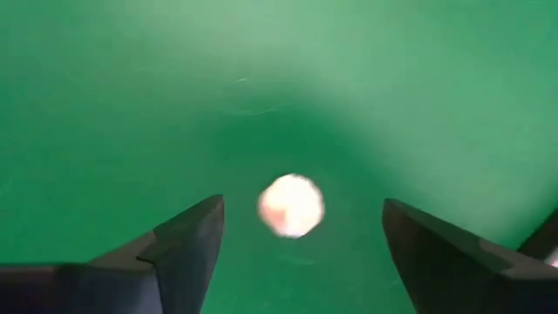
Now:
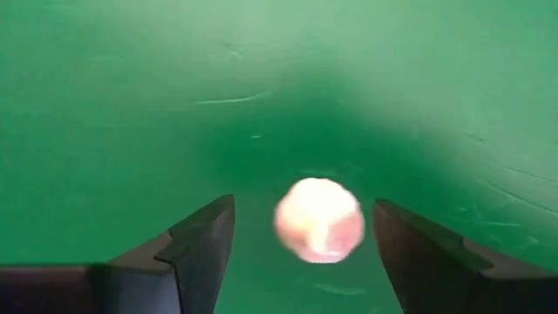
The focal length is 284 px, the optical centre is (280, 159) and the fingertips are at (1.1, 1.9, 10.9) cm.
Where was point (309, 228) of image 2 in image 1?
[283, 212]
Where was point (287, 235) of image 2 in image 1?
[266, 217]
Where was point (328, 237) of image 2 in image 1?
[296, 220]
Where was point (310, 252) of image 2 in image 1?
[282, 231]
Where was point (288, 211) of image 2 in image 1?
[269, 199]
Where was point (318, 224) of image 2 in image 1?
[290, 210]
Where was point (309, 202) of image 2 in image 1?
[286, 193]
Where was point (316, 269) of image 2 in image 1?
[285, 244]
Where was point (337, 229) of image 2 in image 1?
[304, 214]
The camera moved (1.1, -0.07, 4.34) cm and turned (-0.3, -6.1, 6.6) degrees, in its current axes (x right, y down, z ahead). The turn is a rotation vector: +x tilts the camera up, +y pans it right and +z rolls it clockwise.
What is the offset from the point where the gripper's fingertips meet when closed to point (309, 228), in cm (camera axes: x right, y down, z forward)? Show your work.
In image 1: (283, 212)
Lens distortion: small
Corrected for the turn = (283, 212) rotated by (0.3, 6.1, -6.6) degrees = (319, 208)
Disparity in y = 208 - 228 = -20 px
Pixels from centre = 208 - 159 = 49 px
Depth = (focal length · move down - pixels from centre · move ahead) / disparity = (284 · (-0.07) - 49 · 4.34) / (-20) = (-19.88 - 212.66) / (-20) = -232.54 / (-20) = 11.6 cm
Right of the camera = (x - centre x) · depth / focal length = (309 - 280) · 11.6 / 284 = 1.2 cm
Down from the camera = (y - centre y) · depth / focal length = (228 - 159) · 11.6 / 284 = 2.8 cm
Offset = (right, down, depth) - fingertips = (1.2, 2.8, 11.6) - (1.1, 1.9, 10.9) = (0.1, 0.9, 0.7) cm
Would the fingertips close on that exact spot? maybe
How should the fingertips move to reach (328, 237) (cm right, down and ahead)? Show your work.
In image 1: (296, 220)
Lens distortion: small
Corrected for the turn = (296, 220) rotated by (0.3, 6.1, -6.6) degrees = (333, 215)
Disparity in y = 215 - 237 = -22 px
Pixels from centre = 215 - 159 = 56 px
Depth = (focal length · move down - pixels from centre · move ahead) / disparity = (284 · (-0.07) - 56 · 4.34) / (-22) = (-19.88 - 243.04) / (-22) = -262.92 / (-22) = 12.0 cm
Right of the camera = (x - centre x) · depth / focal length = (328 - 280) · 12.0 / 284 = 2.0 cm
Down from the camera = (y - centre y) · depth / focal length = (237 - 159) · 12.0 / 284 = 3.3 cm
Offset = (right, down, depth) - fingertips = (2.0, 3.3, 12.0) - (1.1, 1.9, 10.9) = (0.9, 1.4, 1.1) cm
Would the fingertips close on that exact spot? maybe
